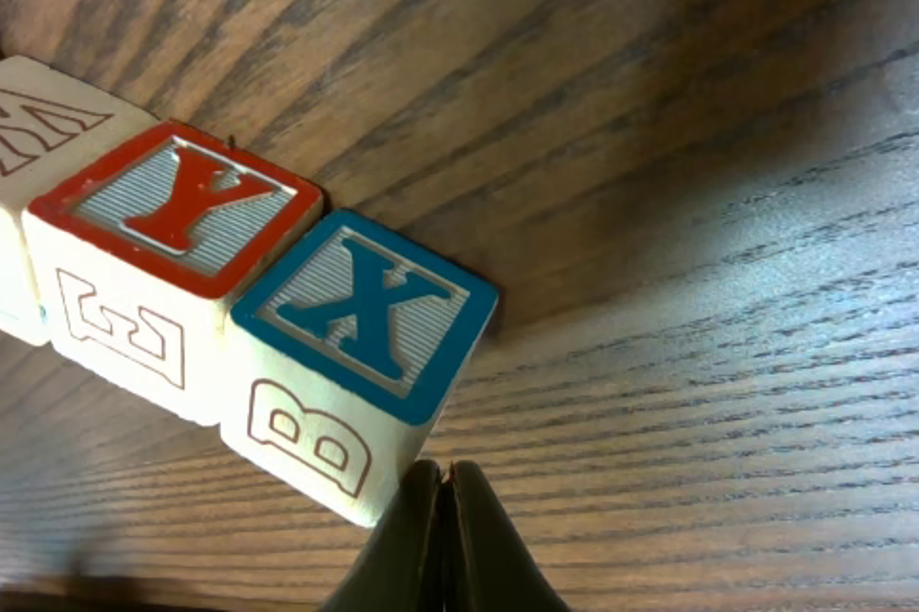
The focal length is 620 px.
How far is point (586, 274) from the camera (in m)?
0.091
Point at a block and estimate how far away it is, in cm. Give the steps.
Pixel: (362, 316)
Edges: (275, 473), (402, 237)
Apparent size = √((402 - 275)² + (473 - 237)²) = 268 px
Physical size ≈ 3.9 cm
Depth = focal length × physical size / apparent size = 620 × 3.9 / 268 = 9.0 cm
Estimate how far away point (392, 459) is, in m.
0.079
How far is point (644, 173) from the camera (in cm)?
7.9
